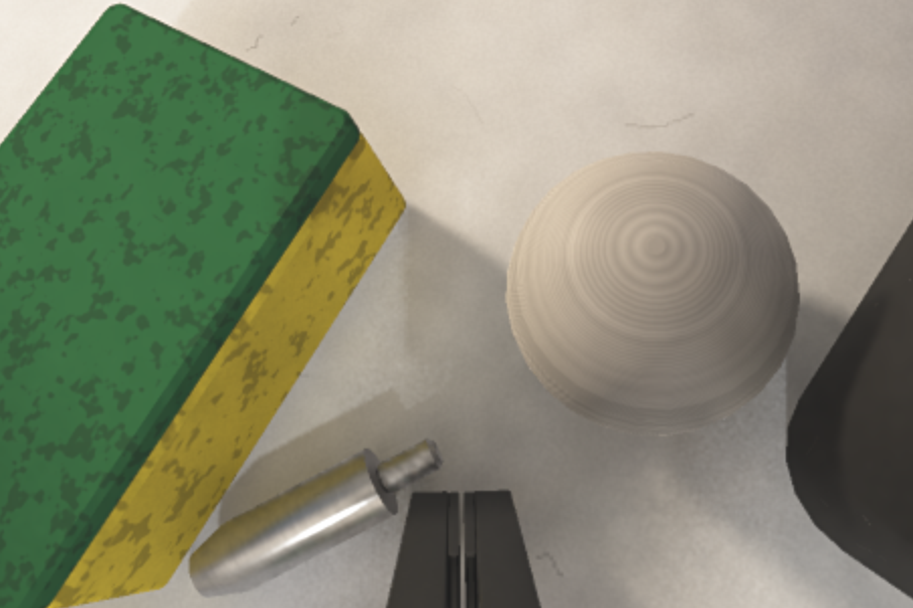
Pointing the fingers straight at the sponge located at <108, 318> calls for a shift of 5.3 cm to the left and 3.7 cm up.
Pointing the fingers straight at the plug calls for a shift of 2.5 cm to the left and 0.2 cm up.
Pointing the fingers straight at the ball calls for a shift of 2.4 cm to the right and 4.4 cm up.
